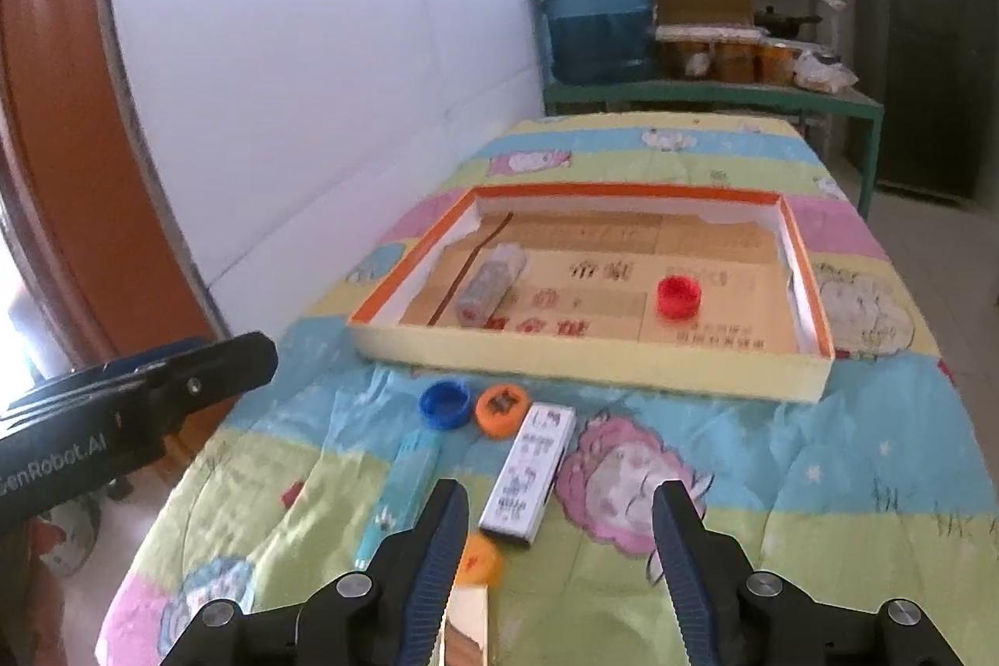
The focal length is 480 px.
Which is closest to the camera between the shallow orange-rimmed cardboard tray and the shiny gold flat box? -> the shiny gold flat box
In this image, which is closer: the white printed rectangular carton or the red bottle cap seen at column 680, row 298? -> the white printed rectangular carton
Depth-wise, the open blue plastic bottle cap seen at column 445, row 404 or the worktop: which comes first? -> the worktop
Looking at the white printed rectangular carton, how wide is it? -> 2.5 cm
